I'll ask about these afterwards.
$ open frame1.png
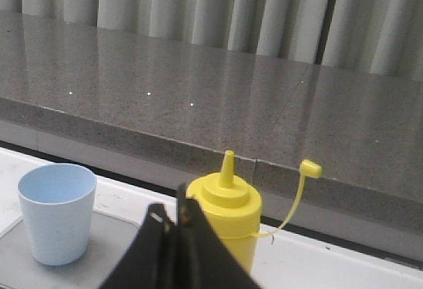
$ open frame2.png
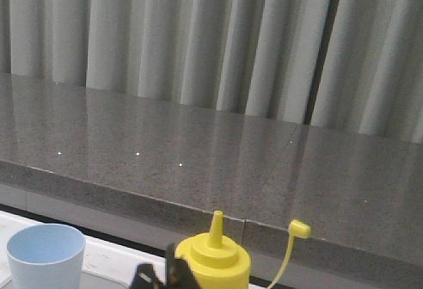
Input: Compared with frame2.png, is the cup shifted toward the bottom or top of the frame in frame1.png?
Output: top
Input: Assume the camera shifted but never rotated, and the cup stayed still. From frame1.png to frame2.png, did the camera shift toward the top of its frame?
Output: yes
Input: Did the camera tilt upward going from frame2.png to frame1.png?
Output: no
